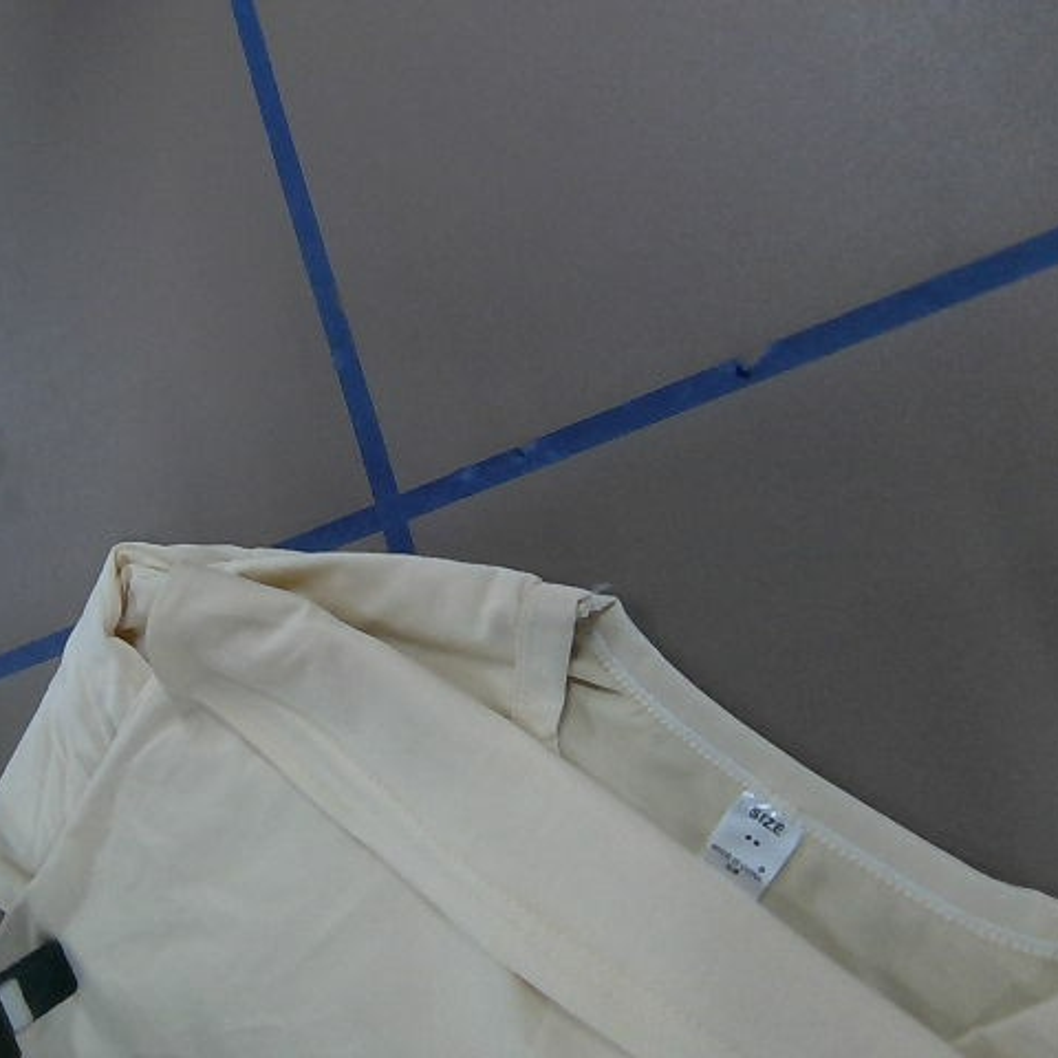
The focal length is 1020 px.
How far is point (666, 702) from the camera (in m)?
0.310
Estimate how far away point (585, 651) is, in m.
0.323
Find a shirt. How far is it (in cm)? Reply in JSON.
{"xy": [325, 805], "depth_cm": 36.0}
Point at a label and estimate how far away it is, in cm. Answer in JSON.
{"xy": [757, 836], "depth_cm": 29.6}
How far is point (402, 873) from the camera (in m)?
0.344
